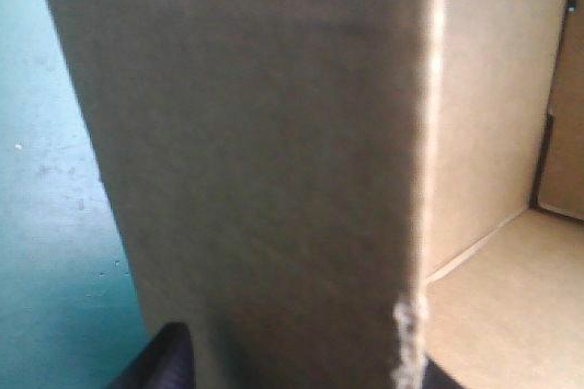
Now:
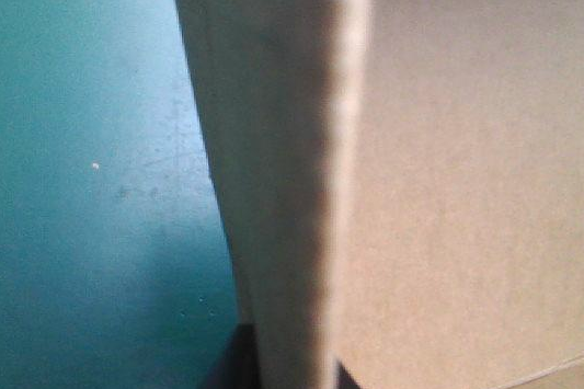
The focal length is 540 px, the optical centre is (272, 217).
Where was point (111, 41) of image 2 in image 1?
[29, 42]
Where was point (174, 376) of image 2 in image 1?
[96, 327]
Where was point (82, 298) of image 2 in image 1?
[9, 261]
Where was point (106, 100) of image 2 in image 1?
[26, 92]
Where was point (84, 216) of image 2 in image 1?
[9, 190]
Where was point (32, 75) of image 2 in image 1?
out of view
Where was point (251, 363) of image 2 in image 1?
on the gripper
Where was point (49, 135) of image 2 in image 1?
out of view
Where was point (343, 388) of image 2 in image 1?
on the gripper
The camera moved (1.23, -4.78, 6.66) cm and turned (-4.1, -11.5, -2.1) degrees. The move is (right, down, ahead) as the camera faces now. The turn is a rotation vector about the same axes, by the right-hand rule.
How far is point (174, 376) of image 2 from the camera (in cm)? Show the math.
Same point in image 1: (96, 327)
Lens distortion: small
Corrected for the turn = (96, 327) rotated by (4.1, 11.5, 2.1) degrees = (208, 279)
Disparity in y = 279 − 376 = -97 px
Pixels from centre = 279 − 217 = 62 px
Depth = (focal length × move down − pixels from centre × move ahead) / disparity = (540 × (-4.78) − 62 × 6.66) / (-97) = (-2581.2 − 412.92) / (-97) = -2994.12 / (-97) = 30.9 cm
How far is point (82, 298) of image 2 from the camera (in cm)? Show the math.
Same point in image 1: (9, 261)
Lens distortion: small
Corrected for the turn = (9, 261) rotated by (4.1, 11.5, 2.1) degrees = (133, 213)
Disparity in y = 213 − 298 = -85 px
Pixels from centre = 213 − 217 = -4 px
Depth = (focal length × move down − pixels from centre × move ahead) / disparity = (540 × (-4.78) − (-4) × 6.66) / (-85) = (-2581.2 − (-26.64)) / (-85) = -2554.56 / (-85) = 30.1 cm
